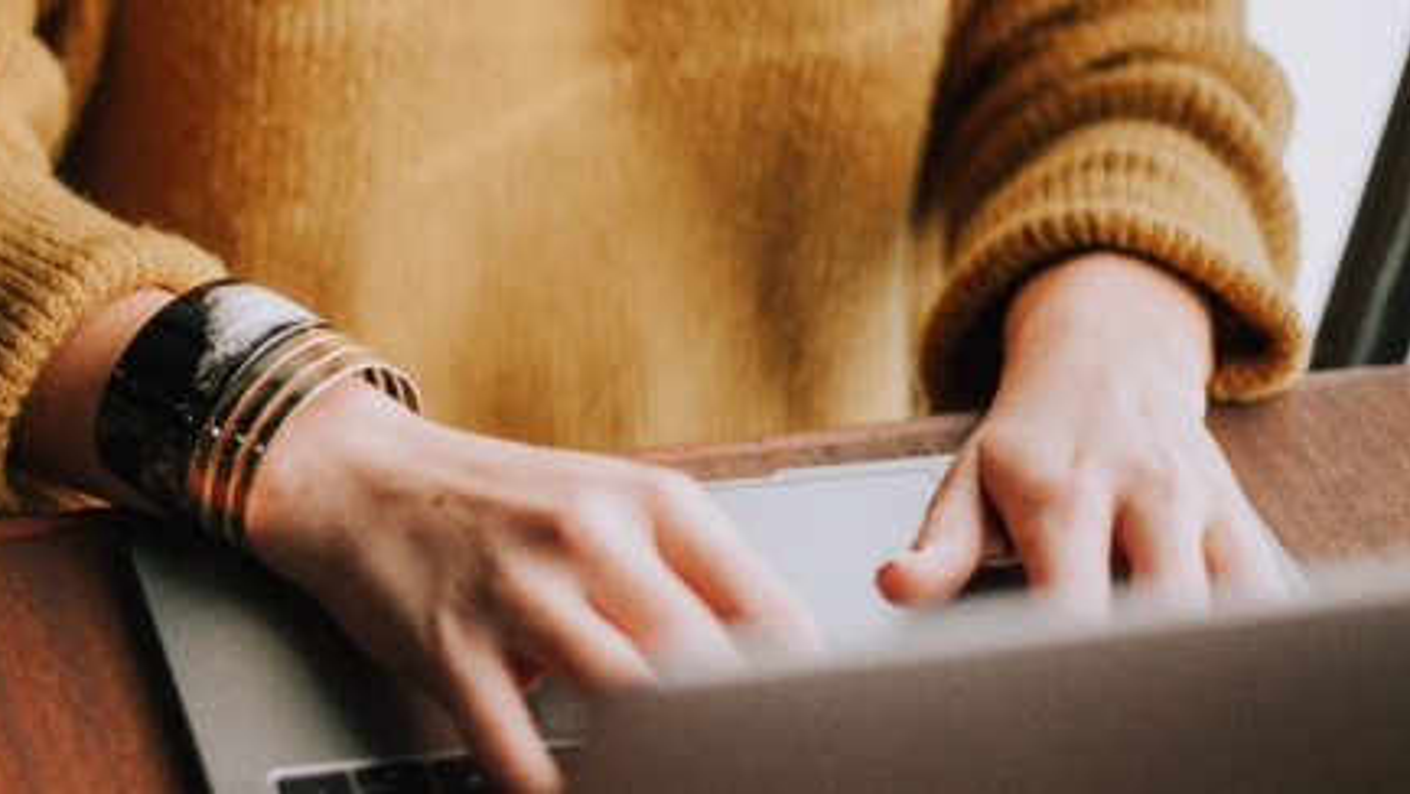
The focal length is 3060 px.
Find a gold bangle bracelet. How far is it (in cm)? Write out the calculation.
Position in the image: (268, 414)
Edge pixels: (193, 499), (353, 340)
Size in the image = √((353 - 193)² + (499 - 340)²) = 226 px
Physical size ≈ 5.5 cm
Depth = focal length × physical size / size in the image = 3060 × 5.5 / 226 = 74.5 cm
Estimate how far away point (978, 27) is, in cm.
98.2
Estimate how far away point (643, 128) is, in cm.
97.4
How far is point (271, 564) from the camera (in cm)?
73.2
